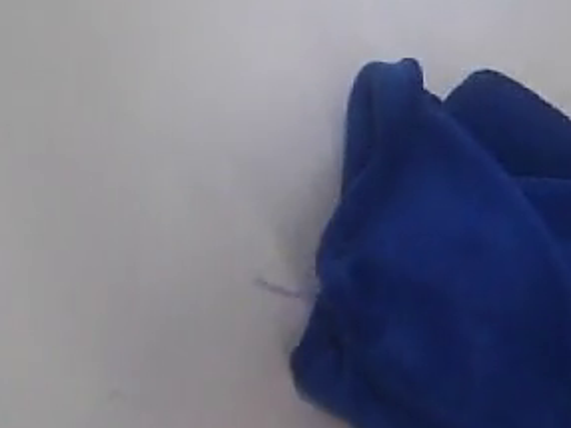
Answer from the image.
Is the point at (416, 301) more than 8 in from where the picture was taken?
Yes
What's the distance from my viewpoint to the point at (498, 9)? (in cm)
Roughly 44.9 cm
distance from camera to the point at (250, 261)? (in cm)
Roughly 32.9 cm
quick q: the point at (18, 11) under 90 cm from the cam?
Yes
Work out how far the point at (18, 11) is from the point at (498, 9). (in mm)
Roughly 214 mm
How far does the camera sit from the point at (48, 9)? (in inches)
Roughly 14.1 in
